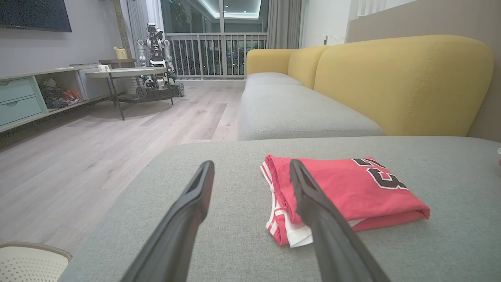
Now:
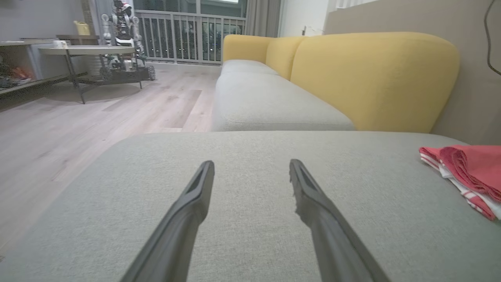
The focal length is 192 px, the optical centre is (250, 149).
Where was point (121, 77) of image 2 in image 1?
[154, 95]
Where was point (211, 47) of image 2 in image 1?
[234, 63]
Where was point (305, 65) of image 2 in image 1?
[329, 73]
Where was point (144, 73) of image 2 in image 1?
[174, 90]
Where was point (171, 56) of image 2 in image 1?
[198, 73]
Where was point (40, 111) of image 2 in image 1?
[87, 127]
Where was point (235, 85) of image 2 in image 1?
[261, 97]
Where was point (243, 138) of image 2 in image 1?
[273, 146]
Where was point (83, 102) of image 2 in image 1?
[123, 118]
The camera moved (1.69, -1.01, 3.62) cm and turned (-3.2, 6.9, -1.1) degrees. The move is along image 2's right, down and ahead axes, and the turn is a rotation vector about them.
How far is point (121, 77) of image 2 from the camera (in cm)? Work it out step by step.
Same point in image 1: (154, 95)
Lens distortion: small
Corrected for the turn = (154, 95) rotated by (3.2, -6.9, 1.1) degrees = (122, 77)
Parallax in x = 122 - 121 = 1 px, too small to triangulate
Depth ≈ 243.0 cm
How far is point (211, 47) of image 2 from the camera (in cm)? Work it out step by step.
Same point in image 1: (234, 63)
Lens distortion: small
Corrected for the turn = (234, 63) rotated by (3.2, -6.9, 1.1) degrees = (211, 48)
Parallax in y = 48 - 47 = 1 px, too small to triangulate
Depth ≈ 373.2 cm
